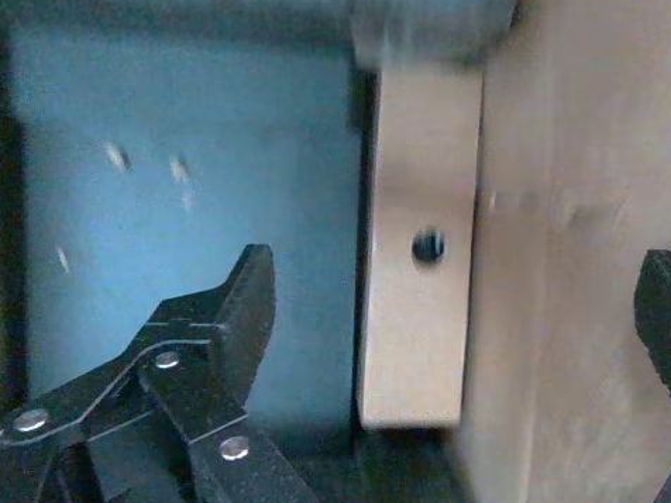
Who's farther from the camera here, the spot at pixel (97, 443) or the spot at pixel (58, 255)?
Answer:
spot at pixel (58, 255)
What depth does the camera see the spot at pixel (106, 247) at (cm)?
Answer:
33.8
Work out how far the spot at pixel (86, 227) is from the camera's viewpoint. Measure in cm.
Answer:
33.6
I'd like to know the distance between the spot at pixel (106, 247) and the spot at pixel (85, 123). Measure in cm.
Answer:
6.4
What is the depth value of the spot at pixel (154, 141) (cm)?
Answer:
32.8
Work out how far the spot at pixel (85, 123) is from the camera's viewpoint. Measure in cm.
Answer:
32.6
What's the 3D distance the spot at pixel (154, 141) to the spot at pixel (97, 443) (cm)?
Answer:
25.0
